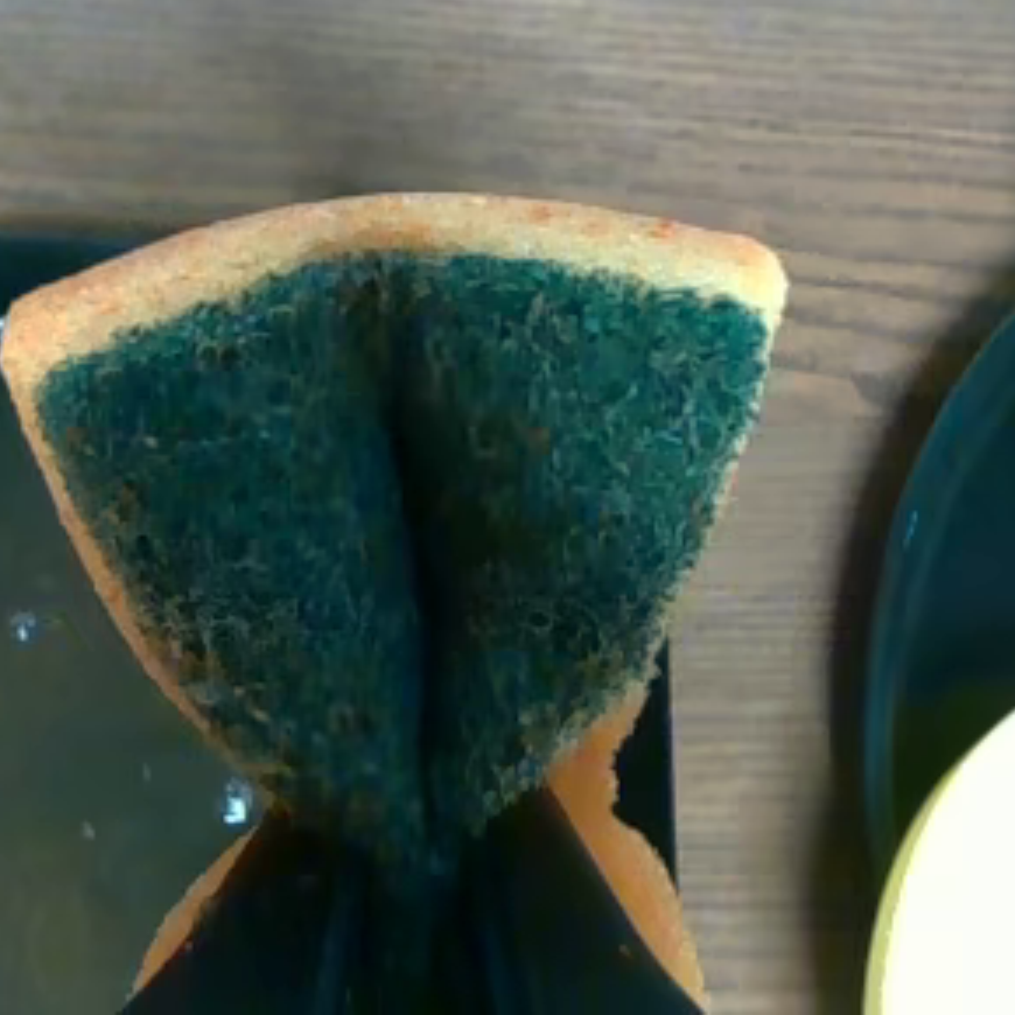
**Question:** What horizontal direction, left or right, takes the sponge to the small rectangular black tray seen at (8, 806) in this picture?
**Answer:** Left.

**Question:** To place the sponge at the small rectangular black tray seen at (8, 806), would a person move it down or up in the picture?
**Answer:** Down.

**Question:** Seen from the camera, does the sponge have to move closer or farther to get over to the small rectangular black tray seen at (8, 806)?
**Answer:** Farther.

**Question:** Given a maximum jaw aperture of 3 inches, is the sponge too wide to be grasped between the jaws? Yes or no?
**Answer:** No.

